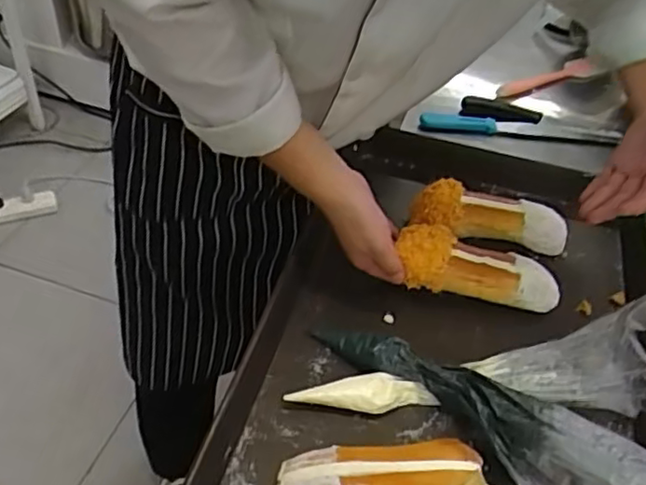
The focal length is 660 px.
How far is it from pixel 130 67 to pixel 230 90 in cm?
26.5

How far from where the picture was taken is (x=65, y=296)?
1.89 meters

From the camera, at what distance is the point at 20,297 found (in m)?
1.90

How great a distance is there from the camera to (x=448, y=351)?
28.52 inches

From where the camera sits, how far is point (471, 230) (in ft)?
2.67

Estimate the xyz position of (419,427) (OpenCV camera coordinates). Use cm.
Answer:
(9.2, 17.7, 63.5)

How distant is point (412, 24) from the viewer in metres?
0.61

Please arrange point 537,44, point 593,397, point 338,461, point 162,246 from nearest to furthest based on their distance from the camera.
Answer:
point 338,461
point 593,397
point 162,246
point 537,44

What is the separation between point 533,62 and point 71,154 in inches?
73.15

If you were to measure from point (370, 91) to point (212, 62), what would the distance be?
0.17m

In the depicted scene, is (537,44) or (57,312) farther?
(57,312)

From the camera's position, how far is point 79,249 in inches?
81.11

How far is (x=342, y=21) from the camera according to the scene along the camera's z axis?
619 millimetres

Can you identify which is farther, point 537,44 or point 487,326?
point 537,44

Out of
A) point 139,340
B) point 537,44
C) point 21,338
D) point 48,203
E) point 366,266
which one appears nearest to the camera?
point 366,266

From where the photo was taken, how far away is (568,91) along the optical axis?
110.0 cm

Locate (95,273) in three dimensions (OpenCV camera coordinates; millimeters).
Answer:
(-659, 91, 1927)

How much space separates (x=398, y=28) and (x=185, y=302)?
1.871ft

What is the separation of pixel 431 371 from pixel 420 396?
0.03 m

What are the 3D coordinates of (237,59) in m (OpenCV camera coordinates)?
(-0.076, -0.163, 0.590)

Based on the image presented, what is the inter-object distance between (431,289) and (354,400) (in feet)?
0.54

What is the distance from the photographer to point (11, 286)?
1.92 m
